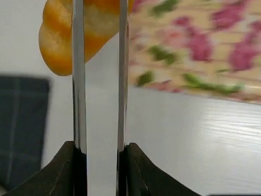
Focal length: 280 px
(1) The floral board at (229,12) or the ridged croissant roll at (60,12), which one's closer? Return JSON.
Solution: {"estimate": "ridged croissant roll"}
(2) camera distance: the surface at (73,67) less than the surface at (50,153)? Return JSON.
Solution: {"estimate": true}
(3) Let me know the depth of the surface at (211,1). Use cm. Return JSON.
Solution: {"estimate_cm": 34.4}
(4) How much distance separates the camera from the surface at (137,128) in cm? Return JSON.
Solution: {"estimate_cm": 35.2}
